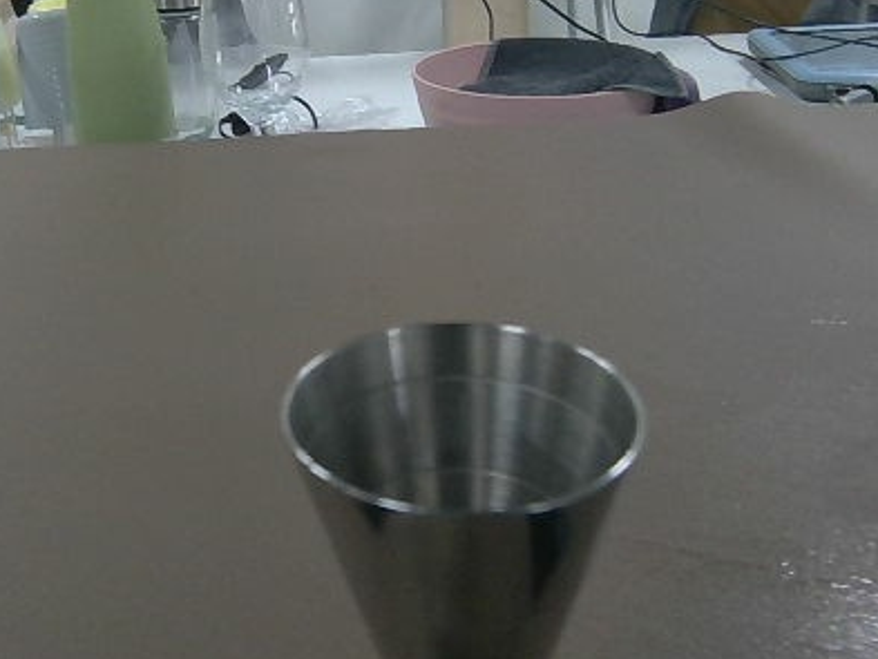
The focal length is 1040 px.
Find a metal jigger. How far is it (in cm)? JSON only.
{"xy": [463, 450], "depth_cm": 15.9}
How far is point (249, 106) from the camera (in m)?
0.723
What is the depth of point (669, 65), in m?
0.766
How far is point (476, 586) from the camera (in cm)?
12.7
